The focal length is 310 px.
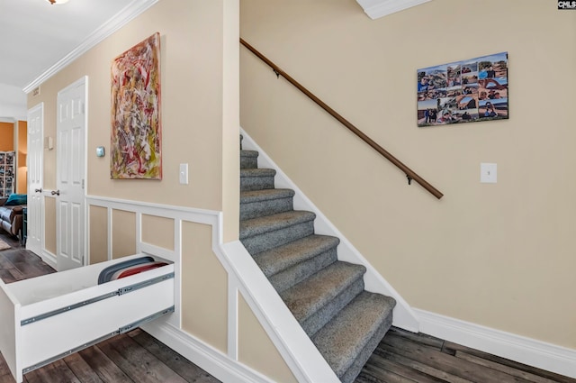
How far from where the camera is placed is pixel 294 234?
96.0 inches

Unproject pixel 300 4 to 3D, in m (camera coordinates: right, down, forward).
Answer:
(0.11, -1.72, 2.82)

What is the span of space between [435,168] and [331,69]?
1181mm

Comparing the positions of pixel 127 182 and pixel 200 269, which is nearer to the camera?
pixel 200 269

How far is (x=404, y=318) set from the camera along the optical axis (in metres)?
2.21

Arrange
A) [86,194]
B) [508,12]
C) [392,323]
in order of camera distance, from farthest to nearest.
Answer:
[86,194], [392,323], [508,12]

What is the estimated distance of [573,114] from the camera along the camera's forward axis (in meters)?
1.67

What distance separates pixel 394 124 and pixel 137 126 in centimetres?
192

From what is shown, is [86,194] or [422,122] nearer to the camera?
[422,122]

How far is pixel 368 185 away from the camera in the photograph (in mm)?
2373

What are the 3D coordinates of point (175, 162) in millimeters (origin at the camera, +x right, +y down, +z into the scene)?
(-741, -189, 2008)

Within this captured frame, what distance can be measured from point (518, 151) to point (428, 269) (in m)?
0.93

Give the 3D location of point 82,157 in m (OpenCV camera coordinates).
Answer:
(-2.04, -0.34, 3.04)

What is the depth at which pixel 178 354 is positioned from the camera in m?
1.96

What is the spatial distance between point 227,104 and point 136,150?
101 cm

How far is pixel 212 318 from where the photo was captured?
1.79 metres

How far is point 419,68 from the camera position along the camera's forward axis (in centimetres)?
211

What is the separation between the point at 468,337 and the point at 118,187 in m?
2.84

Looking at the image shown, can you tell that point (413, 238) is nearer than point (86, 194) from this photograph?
Yes

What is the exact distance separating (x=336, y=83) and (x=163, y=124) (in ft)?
4.61

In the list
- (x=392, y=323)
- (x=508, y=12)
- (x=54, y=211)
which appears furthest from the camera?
(x=54, y=211)

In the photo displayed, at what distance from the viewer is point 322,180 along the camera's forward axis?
2.64 metres

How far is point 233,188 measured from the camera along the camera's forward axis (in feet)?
5.77
